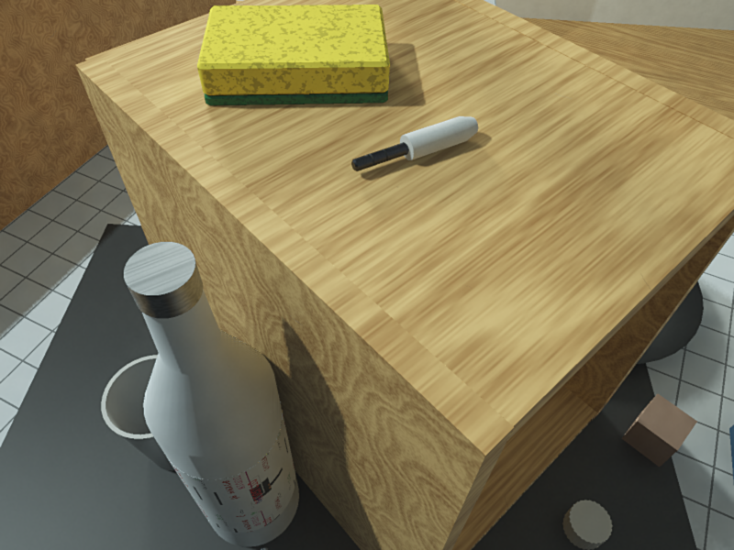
straight-line distance the plug at pixel (422, 142) to the sponge at pixel (294, 55): 3.4 inches
the cap at pixel (587, 524) distance to camera: 18.0 inches
camera-to-point (663, 425) distance: 19.4 inches
d(point (461, 302), the cap at pixel (587, 524)): 12.5 inches
distance between point (663, 425) and the bottle at pixel (213, 403): 15.2 inches
